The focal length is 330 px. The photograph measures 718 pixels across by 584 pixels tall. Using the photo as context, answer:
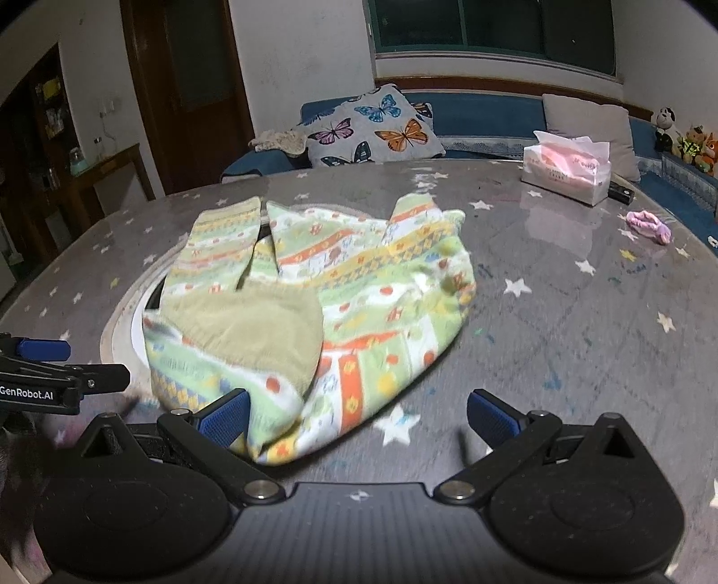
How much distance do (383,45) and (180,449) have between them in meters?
2.689

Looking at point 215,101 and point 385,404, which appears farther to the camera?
point 215,101

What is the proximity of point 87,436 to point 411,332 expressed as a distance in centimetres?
16.7

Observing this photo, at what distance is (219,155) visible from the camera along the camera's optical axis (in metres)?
2.014

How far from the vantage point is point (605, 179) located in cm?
34.7

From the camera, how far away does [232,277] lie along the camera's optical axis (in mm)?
272

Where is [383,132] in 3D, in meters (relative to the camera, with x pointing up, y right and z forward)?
(0.814, 0.116, 1.364)

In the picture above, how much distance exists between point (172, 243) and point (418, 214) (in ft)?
1.091

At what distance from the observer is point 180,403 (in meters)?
0.164

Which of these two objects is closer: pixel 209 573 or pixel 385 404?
pixel 209 573

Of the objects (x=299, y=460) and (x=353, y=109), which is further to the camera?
(x=353, y=109)

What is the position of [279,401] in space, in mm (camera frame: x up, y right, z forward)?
(-40, -35, 145)

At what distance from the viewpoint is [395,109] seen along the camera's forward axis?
1.381 m

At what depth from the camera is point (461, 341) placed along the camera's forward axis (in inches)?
8.37

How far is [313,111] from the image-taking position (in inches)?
63.61

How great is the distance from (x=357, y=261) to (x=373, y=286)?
0.131 ft

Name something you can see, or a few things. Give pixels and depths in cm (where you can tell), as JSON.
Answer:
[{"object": "blue sofa", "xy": [489, 119], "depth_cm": 149.4}, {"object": "garment", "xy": [322, 287]}, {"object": "butterfly cushion", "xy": [374, 128], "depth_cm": 136.8}, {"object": "tissue pack", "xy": [567, 168], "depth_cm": 35.6}]

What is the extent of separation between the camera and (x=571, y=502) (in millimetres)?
44
